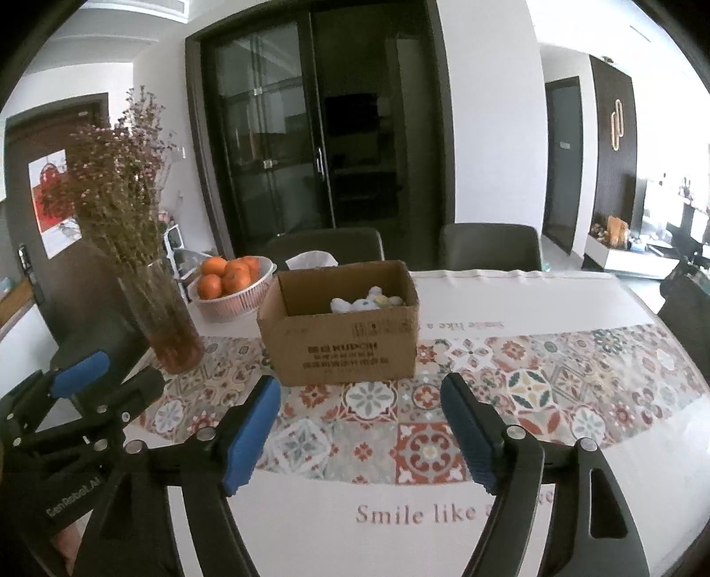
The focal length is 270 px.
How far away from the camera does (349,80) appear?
122.9cm

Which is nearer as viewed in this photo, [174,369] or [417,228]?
[174,369]

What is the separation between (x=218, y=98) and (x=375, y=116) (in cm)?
105.0

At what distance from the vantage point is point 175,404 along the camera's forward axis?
42.3cm

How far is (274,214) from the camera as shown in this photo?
1676 mm

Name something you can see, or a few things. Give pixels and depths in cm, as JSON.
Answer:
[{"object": "white cloth", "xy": [400, 528], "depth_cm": 24.2}]

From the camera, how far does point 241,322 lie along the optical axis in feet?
2.098

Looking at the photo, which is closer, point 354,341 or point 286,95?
point 354,341

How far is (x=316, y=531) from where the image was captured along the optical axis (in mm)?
246

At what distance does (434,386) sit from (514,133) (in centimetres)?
148.4

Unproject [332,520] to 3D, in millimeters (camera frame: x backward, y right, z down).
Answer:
(-258, -32, 264)

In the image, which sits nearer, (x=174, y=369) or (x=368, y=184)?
(x=174, y=369)

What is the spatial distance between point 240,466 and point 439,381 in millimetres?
408

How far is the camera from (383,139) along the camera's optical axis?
1443mm

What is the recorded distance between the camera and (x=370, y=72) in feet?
3.930

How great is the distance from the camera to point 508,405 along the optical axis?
1.210ft

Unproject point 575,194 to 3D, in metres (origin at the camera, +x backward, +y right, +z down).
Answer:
(-2.080, 2.334, -1.197)

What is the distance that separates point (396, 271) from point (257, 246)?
158.4 cm
